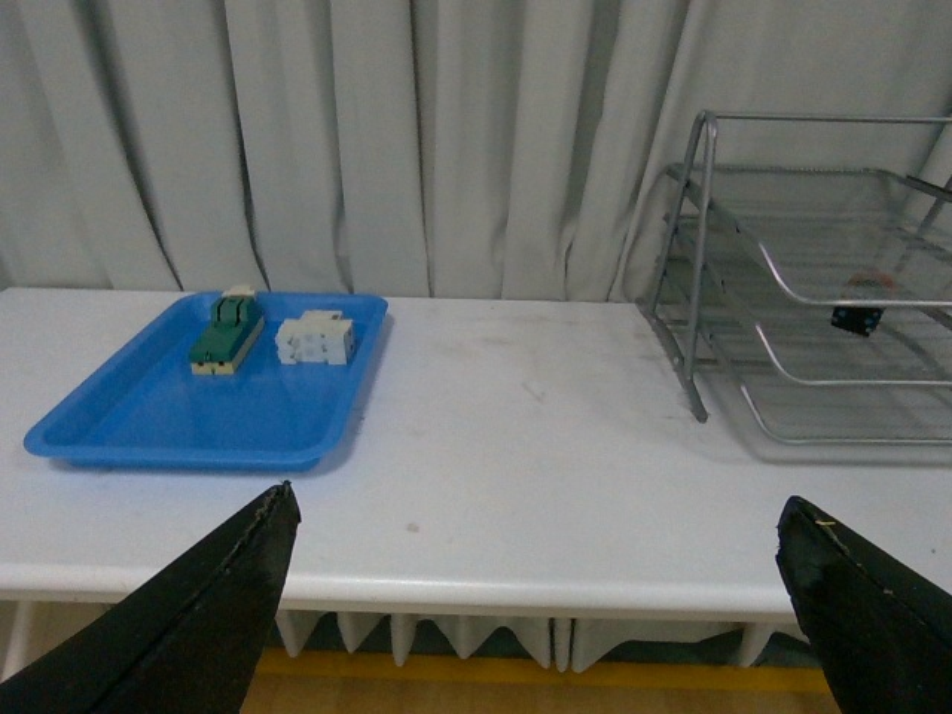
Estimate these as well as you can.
What is the Euclidean distance between the green switch at (228, 332) and the white component at (316, 336)?
Approx. 4 inches

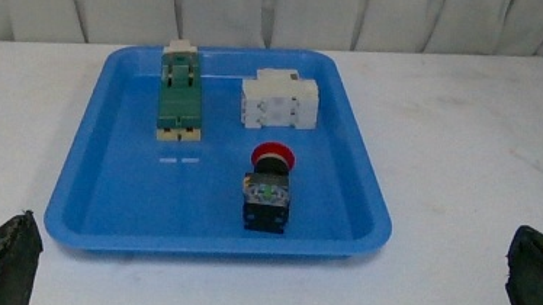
What is the Euclidean distance between the white component at (278, 100) and the button at (267, 192)?
Approx. 6 inches

